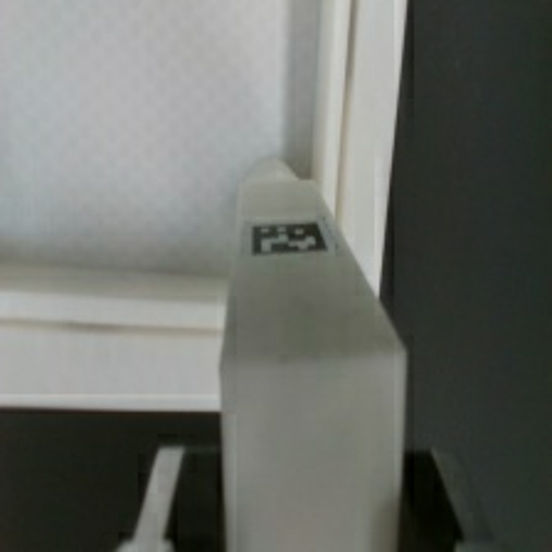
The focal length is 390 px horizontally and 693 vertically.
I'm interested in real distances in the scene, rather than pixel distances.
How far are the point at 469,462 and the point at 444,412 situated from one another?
27 millimetres

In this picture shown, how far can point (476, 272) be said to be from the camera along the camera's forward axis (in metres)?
0.221

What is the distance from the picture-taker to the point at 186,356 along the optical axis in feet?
0.573

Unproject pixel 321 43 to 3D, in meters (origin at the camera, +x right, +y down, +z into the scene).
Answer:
(0.020, -0.061, 0.184)

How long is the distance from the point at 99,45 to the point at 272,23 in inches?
3.06

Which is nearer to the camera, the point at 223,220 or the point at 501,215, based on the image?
the point at 223,220

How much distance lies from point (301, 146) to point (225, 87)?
40 mm

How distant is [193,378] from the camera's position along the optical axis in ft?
0.579

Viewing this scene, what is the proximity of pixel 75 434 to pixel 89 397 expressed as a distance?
0.141 feet

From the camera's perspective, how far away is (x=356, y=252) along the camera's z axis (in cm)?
17.8

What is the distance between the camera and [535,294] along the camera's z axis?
0.228 metres

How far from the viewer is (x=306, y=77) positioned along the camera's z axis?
188mm

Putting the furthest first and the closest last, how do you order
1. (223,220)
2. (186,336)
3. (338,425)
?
(223,220) > (186,336) > (338,425)

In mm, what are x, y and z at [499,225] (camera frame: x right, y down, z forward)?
(122, -14, 218)

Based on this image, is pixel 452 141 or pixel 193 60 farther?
pixel 452 141

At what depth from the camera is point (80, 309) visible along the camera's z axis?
6.53 inches

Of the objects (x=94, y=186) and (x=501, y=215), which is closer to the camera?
(x=94, y=186)

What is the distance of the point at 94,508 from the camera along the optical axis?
0.694 feet

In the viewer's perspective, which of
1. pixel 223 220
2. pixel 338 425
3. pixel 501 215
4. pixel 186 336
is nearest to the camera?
pixel 338 425

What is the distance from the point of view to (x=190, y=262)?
7.66 inches

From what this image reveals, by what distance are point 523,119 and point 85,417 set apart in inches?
9.79

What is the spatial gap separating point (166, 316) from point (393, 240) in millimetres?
120

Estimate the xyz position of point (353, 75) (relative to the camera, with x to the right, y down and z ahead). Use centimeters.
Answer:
(3.1, -4.7, 16.6)
